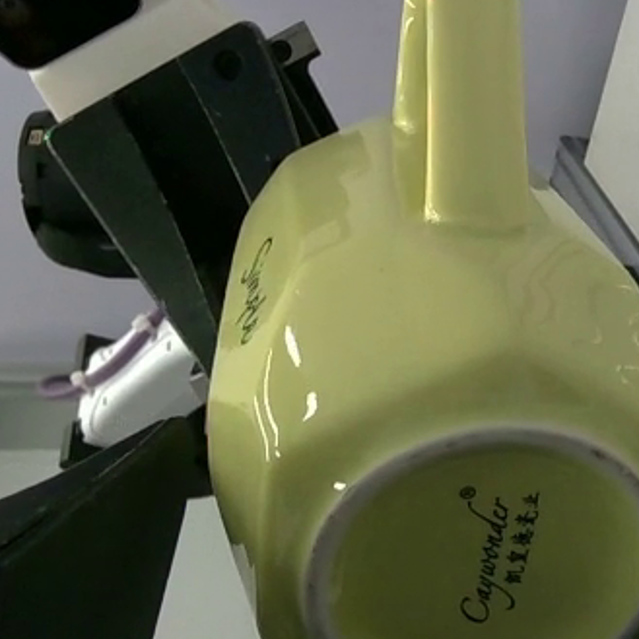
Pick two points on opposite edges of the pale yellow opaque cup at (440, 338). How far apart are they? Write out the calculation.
Physical size: about 6.3 cm
Opposite edges: (208, 433), (618, 266)
Size in the image = sqrt((618 - 208)^2 + (433 - 266)^2) = 443 px
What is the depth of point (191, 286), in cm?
19.1
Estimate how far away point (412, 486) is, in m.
0.088
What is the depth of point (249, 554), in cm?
9.6
